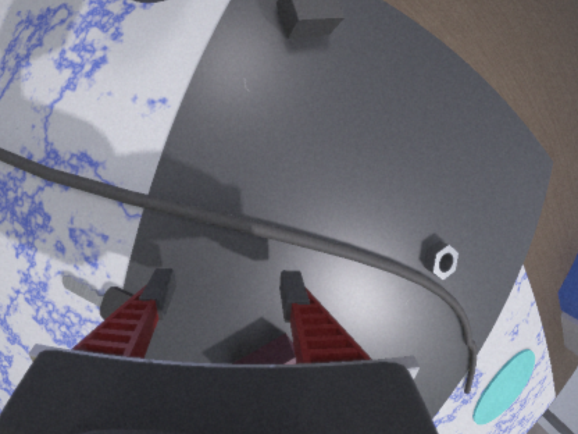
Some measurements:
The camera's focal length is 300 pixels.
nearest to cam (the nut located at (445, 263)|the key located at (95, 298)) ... The key
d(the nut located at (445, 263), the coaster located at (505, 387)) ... 0.217 m
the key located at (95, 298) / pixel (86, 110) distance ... 0.098 m
